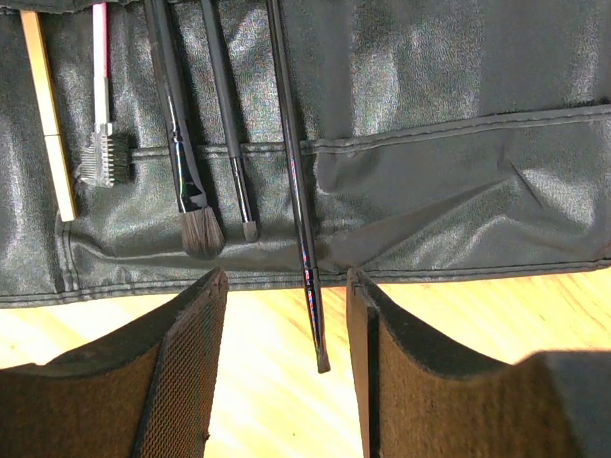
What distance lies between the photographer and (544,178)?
194mm

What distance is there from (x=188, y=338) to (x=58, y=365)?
0.03m

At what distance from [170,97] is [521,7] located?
15.6 centimetres

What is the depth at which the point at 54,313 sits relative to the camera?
22.5 centimetres

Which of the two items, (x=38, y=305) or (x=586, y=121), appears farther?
(x=38, y=305)

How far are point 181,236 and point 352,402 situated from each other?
127 mm

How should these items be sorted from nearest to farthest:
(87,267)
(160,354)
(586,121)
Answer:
(160,354), (586,121), (87,267)

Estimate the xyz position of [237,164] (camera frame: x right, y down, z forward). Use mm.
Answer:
(-31, -30, 199)

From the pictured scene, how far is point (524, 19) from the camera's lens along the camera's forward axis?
0.594 feet

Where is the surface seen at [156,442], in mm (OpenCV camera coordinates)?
(-27, 38, 77)

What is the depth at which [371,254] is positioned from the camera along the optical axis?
208 mm

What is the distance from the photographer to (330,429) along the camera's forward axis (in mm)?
237

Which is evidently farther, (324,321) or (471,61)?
(324,321)

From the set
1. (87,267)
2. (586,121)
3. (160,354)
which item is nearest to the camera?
(160,354)

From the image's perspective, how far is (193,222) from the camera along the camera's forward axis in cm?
20.1

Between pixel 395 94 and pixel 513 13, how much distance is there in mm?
59

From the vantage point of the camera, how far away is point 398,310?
0.337 ft

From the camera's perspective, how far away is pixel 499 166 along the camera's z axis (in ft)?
0.64

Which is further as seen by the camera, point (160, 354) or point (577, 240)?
point (577, 240)

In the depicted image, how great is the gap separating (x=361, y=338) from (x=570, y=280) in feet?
0.52

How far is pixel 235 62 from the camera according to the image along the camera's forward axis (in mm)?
191

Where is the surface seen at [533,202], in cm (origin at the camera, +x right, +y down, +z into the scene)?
(10.5, -1.2, 19.7)

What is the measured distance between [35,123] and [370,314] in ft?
0.61
